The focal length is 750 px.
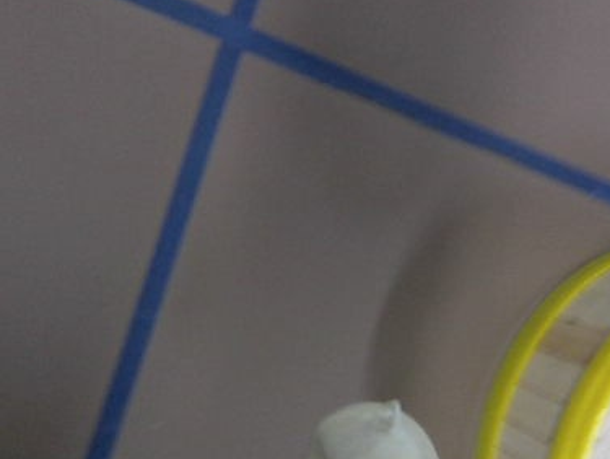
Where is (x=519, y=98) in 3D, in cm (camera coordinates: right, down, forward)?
(10.1, -6.1, 35.4)

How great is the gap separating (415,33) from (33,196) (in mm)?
174

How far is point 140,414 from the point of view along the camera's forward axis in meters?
0.306

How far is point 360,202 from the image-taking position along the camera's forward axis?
0.332 metres

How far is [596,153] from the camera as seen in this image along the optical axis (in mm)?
371

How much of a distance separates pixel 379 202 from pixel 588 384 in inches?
4.64

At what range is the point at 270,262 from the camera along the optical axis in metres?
0.320

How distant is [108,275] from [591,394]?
8.05 inches

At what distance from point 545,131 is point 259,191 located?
14.4 centimetres

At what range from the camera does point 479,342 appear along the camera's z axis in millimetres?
359

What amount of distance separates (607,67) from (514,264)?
0.351ft

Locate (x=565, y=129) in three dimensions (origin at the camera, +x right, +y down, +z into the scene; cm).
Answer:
(12.6, -4.8, 36.3)

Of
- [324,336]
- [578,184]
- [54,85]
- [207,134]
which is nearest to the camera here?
[54,85]

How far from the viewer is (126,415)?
0.304 metres

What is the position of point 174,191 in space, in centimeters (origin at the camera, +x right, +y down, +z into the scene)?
(-5.2, -1.5, 30.5)

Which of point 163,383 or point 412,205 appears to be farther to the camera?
point 412,205

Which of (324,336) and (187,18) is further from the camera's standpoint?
(324,336)

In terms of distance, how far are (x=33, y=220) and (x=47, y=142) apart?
3.0 centimetres

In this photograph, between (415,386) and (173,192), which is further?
(415,386)

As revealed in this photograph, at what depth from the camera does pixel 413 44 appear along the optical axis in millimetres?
334

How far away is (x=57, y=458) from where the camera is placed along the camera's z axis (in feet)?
0.973

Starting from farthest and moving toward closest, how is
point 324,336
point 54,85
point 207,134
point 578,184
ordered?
point 578,184 → point 324,336 → point 207,134 → point 54,85

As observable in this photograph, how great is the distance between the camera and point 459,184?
1.140 ft
